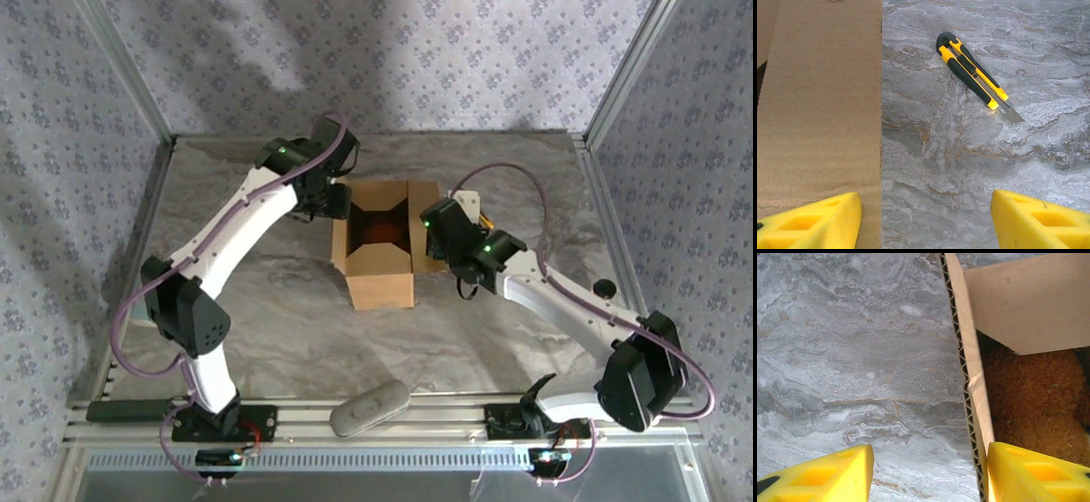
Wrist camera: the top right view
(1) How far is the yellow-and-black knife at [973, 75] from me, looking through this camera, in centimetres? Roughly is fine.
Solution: It's 30 cm away.
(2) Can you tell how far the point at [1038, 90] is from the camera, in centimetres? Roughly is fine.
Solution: Maybe 30 cm.
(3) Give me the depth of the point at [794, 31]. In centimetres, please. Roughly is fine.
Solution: The camera is 12 cm from the point at [794, 31].
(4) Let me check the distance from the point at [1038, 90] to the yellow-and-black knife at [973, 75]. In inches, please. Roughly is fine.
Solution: roughly 4 in
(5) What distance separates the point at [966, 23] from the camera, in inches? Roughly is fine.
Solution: Estimated at 13 in.
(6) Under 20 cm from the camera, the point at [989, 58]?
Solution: no
